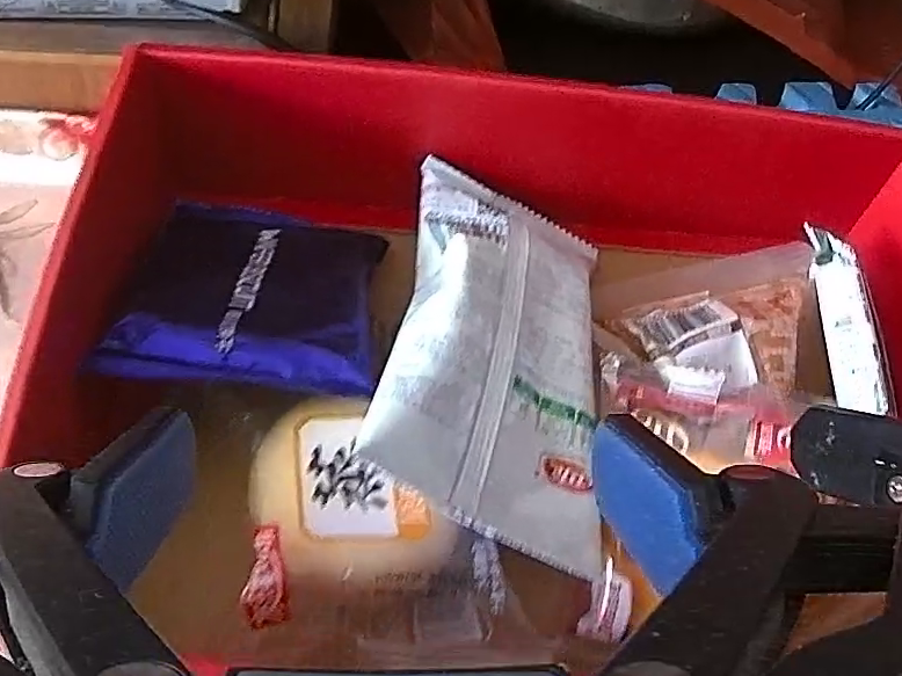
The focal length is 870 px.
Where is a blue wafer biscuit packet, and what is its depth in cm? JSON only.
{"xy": [242, 297], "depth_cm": 24.8}
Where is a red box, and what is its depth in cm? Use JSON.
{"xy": [327, 140], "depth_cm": 28.7}
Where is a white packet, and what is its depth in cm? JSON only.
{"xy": [481, 412], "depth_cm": 21.4}
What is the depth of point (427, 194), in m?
0.28
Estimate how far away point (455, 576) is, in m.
0.20
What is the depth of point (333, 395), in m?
0.22
